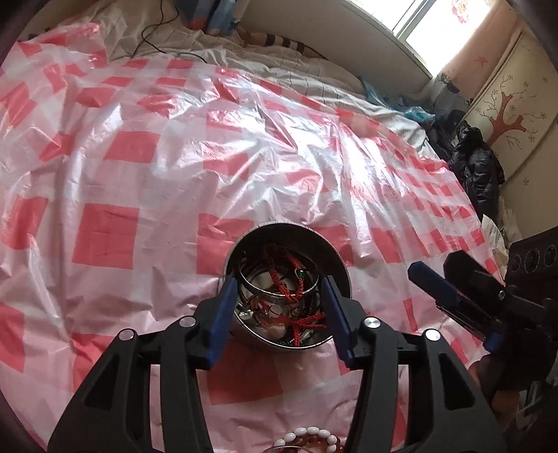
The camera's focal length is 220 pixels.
Input: Compute the norm of the vector from the spot at column 274, row 350 to the spot at column 342, row 364.
(1) 5 cm (2) 2 cm (3) 3 cm (4) 7 cm
Output: 4
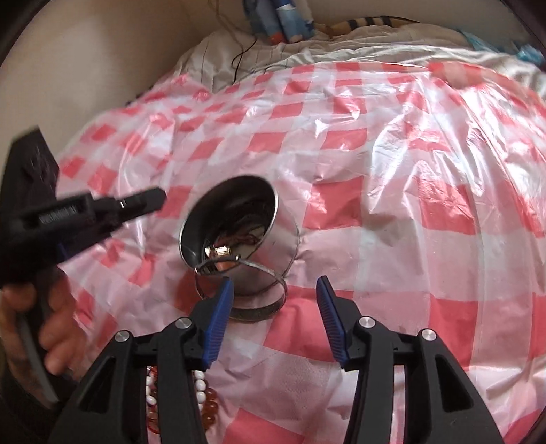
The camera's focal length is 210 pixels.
Input: Compute the norm of the vector from the spot at column 107, row 201 to the spot at column 179, row 330.
(1) 10 cm (2) 5 cm
Output: 1
